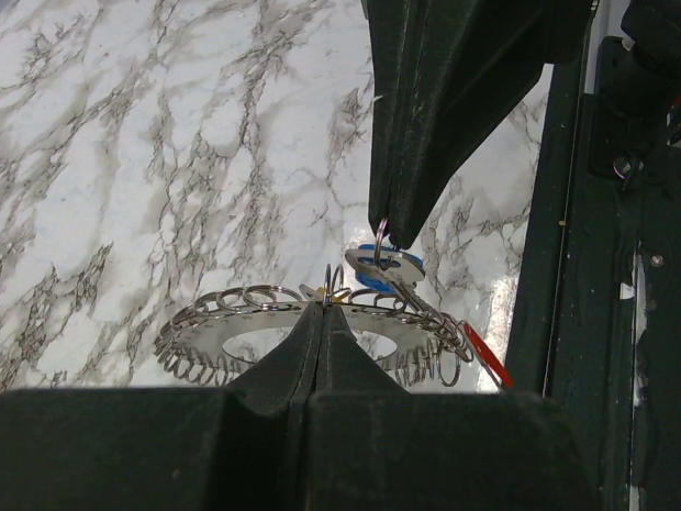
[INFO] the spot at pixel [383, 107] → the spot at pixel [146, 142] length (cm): 42.8
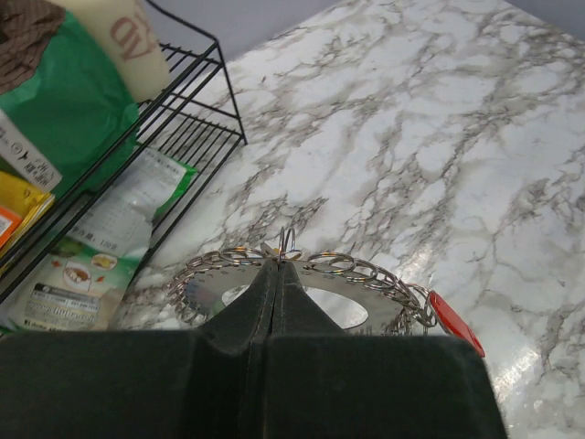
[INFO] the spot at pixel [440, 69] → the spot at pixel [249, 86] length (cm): 32.4
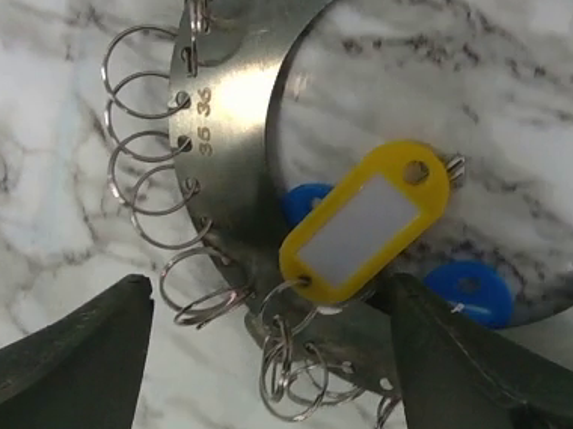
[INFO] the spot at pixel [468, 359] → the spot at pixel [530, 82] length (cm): 6.5
